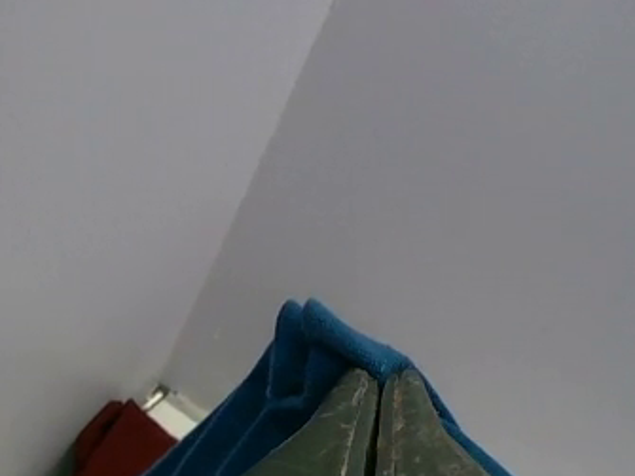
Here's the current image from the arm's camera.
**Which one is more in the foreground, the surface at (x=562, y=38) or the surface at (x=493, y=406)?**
I'd say the surface at (x=562, y=38).

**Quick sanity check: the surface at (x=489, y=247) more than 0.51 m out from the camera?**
yes

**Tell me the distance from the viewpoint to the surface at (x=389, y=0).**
That's 0.680 m.

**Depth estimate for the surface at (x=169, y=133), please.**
Looks like 0.568 m.

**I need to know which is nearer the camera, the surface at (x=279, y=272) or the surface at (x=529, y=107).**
The surface at (x=529, y=107) is closer.

